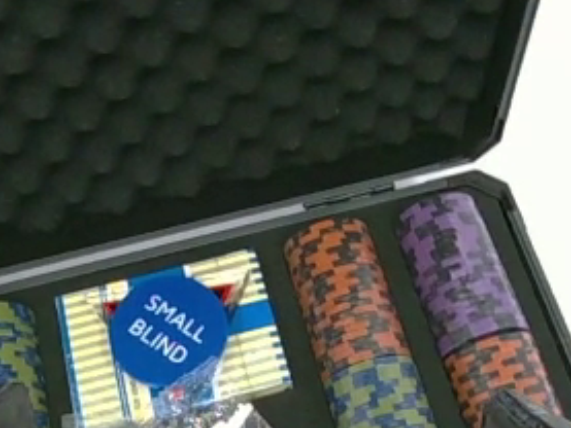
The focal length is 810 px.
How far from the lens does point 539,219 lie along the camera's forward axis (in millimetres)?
432

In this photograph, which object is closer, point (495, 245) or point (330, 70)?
point (330, 70)

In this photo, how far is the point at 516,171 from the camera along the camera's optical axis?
44.7 cm

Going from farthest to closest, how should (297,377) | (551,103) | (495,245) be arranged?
(551,103) → (495,245) → (297,377)

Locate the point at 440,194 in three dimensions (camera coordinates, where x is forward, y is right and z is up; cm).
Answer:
(36.5, 6.8, 0.8)

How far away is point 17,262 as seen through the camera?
35.9 cm

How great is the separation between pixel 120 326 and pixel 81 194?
0.066 m

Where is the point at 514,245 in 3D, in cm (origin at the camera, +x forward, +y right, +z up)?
(36.6, 10.2, -1.5)

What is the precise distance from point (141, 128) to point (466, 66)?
0.138 meters

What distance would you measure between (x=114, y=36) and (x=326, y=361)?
0.152 meters

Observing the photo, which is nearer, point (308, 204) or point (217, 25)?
point (217, 25)

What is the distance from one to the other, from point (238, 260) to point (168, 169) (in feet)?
0.165

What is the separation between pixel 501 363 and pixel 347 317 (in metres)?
0.064

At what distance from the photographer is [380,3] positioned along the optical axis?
0.316 metres

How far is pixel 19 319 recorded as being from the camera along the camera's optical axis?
0.342 meters

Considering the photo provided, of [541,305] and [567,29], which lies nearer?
[541,305]

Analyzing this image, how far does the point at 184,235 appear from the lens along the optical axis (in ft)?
1.215

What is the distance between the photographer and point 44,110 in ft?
1.040

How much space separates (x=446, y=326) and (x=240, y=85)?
0.430ft

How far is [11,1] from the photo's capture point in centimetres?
27.7

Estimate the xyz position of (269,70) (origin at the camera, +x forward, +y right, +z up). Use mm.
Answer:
(332, -7, 57)

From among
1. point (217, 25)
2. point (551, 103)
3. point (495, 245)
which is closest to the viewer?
point (217, 25)

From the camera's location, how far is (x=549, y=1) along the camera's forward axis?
19.89 inches
